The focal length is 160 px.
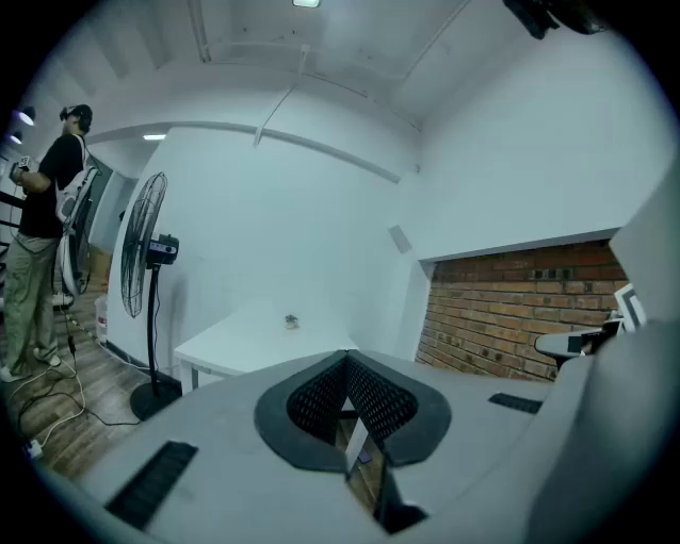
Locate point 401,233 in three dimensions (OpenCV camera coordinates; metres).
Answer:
(0.447, -0.282, 1.117)

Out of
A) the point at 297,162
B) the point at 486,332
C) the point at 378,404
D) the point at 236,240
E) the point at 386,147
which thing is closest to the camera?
the point at 378,404

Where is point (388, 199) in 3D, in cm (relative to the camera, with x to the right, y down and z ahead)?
(40.7, -61.3, 125.8)

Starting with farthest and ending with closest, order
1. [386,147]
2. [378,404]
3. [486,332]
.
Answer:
1. [386,147]
2. [486,332]
3. [378,404]

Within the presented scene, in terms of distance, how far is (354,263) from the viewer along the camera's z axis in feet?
3.72

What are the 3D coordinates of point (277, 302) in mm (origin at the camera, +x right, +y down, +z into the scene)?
(-395, 196, 975)

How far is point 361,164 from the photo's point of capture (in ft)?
3.89

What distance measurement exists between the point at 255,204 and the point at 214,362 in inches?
37.47

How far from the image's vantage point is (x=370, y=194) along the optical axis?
1211mm

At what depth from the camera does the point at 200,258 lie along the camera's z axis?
33.33 inches

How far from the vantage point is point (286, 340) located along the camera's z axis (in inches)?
29.11

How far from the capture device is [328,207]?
110.7 cm

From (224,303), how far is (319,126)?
1.52m

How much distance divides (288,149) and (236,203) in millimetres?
585

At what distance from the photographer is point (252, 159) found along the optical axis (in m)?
0.96

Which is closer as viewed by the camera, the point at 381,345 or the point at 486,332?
the point at 486,332

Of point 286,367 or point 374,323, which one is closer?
point 286,367

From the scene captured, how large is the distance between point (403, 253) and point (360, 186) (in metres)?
0.64

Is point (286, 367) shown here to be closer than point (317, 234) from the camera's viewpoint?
Yes

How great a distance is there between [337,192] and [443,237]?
2.669ft

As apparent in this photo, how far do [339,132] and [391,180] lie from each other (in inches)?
23.98

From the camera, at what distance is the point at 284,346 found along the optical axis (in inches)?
25.97

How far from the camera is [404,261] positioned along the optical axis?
118.2cm
